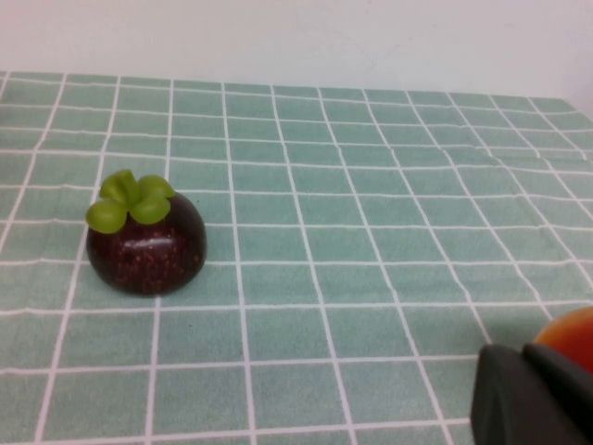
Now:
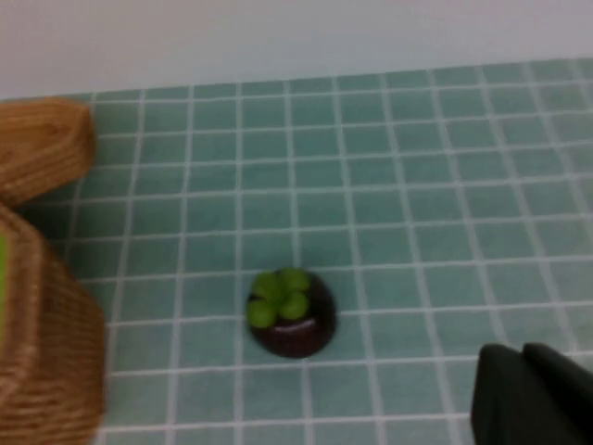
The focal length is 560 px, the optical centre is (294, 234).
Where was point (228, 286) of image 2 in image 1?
[71, 233]
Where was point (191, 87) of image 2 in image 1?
[65, 74]
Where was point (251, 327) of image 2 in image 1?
[88, 239]
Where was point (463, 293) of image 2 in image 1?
[353, 250]
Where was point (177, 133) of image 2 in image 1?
[40, 106]
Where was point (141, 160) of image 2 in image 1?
out of view
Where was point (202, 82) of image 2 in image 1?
[80, 74]
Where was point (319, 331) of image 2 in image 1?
[178, 251]
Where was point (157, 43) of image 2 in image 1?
[32, 18]
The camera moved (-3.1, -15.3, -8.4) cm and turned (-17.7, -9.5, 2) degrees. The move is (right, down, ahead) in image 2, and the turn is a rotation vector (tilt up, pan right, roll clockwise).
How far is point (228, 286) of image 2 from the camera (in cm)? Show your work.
Same point in image 1: (71, 233)
Lens distortion: small
Without the rotation = (71, 233) rotated by (17.7, 9.5, -2) degrees = (163, 65)
Disparity in y = 65 − 286 = -221 px
Pixels from centre = 65 − 234 = -169 px
Depth = (focal length × move down − pixels from centre × move ahead) ÷ disparity = (560 × (-15.3) − (-169) × (-8.4)) ÷ (-221) = (-8568 − 1419.6) ÷ (-221) = -9987.6 ÷ (-221) = 45.2 cm
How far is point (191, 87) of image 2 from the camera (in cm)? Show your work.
Same point in image 1: (65, 74)
Lens distortion: small
Without the rotation = (65, 74) rotated by (17.7, 9.5, -2) degrees = (134, -115)
Disparity in y = -115 − 87 = -202 px
Pixels from centre = -115 − 234 = -349 px
Depth = (focal length × move down − pixels from centre × move ahead) ÷ disparity = (560 × (-15.3) − (-349) × (-8.4)) ÷ (-202) = (-8568 − 2931.6) ÷ (-202) = -11499.6 ÷ (-202) = 56.9 cm
